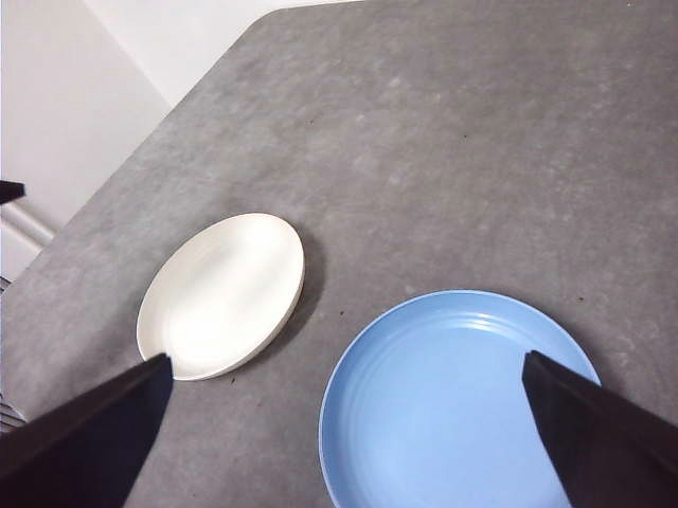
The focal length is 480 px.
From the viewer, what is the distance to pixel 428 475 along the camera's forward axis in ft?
1.097

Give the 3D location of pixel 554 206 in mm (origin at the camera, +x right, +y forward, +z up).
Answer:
(184, 427, 41)

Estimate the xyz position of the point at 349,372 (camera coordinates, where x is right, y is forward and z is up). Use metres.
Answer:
(0.001, 0.388, -0.098)

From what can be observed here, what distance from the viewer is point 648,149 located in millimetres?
423

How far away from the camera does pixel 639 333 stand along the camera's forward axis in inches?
13.34

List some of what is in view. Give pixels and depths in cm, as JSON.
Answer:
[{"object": "white plate", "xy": [222, 292], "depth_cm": 52.7}, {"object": "blue plate", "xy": [446, 402], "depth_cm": 35.9}]

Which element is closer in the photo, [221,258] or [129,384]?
[129,384]

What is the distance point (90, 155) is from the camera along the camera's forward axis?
4.487 ft

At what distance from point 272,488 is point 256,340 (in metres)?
0.129

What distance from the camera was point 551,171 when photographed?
0.450m

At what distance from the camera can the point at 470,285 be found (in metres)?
0.413

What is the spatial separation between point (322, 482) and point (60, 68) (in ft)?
4.308

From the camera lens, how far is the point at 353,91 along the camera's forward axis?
661mm

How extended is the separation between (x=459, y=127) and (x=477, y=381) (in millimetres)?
297

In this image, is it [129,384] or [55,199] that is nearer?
[129,384]

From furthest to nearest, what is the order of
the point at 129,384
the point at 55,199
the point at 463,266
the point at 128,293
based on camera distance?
the point at 55,199, the point at 128,293, the point at 463,266, the point at 129,384

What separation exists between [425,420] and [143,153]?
0.658m

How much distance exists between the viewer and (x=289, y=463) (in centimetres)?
38.1
